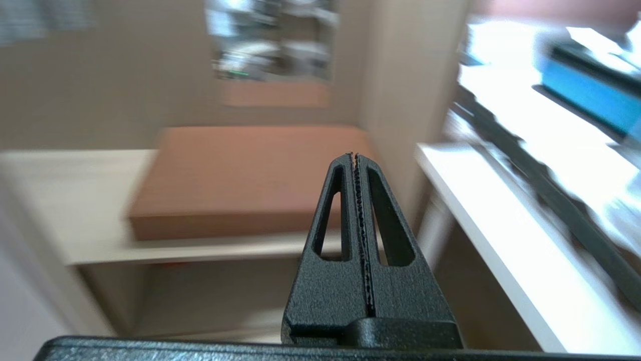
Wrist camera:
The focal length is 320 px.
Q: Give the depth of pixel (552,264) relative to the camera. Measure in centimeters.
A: 47.0 cm.
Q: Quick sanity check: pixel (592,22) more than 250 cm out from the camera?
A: No.
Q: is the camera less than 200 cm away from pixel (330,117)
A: Yes.
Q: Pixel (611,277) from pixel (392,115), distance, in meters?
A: 0.629 m.
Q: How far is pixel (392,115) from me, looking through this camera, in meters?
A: 0.935 m.
